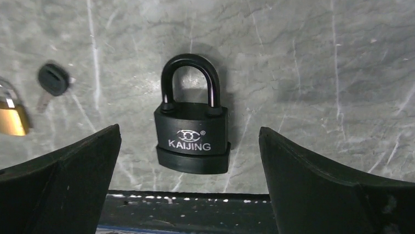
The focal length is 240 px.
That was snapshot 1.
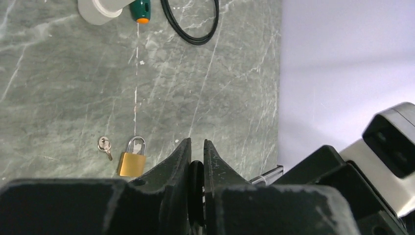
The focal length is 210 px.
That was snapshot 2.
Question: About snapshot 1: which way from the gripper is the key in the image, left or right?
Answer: left

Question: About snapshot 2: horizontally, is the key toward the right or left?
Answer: left

